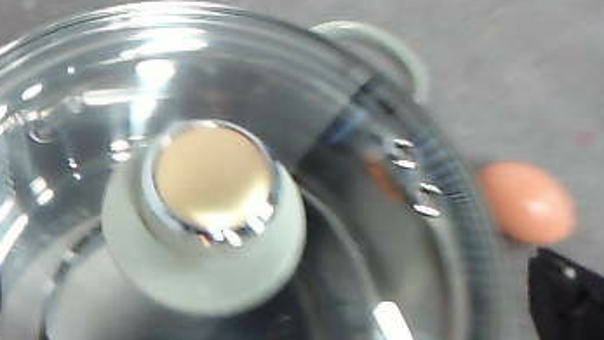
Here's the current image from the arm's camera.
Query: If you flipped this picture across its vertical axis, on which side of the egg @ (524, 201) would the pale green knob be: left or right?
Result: right
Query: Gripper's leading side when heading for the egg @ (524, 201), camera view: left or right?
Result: right
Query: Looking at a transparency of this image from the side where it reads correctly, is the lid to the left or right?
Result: left
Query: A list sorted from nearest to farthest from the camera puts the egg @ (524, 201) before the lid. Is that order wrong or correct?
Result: wrong
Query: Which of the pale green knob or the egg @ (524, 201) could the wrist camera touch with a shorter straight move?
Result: the pale green knob
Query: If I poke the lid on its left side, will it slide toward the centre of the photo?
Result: yes
